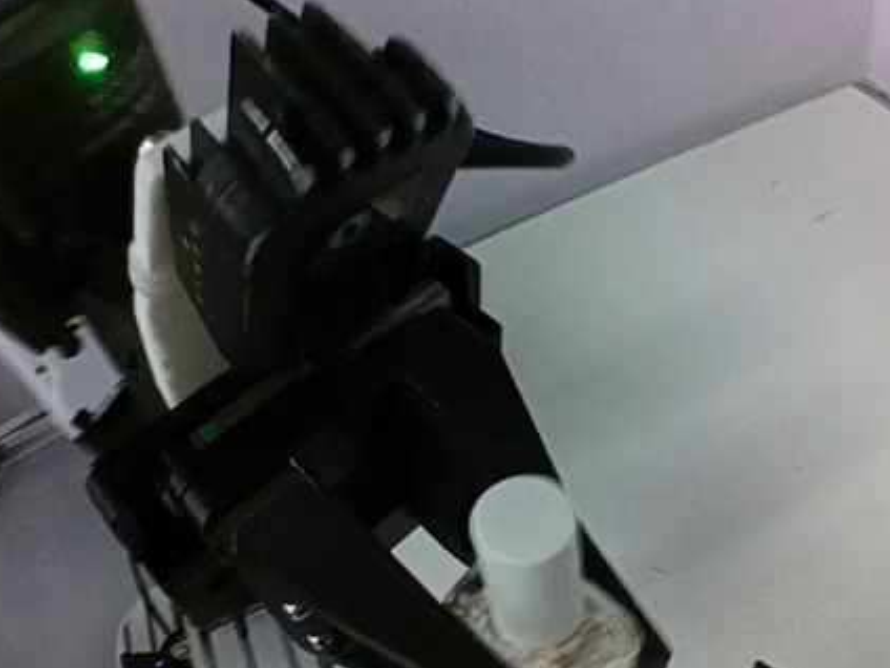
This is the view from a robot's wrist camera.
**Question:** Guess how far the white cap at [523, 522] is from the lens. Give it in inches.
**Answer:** 4.0 inches

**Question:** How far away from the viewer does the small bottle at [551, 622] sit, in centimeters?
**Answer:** 11.2 centimeters

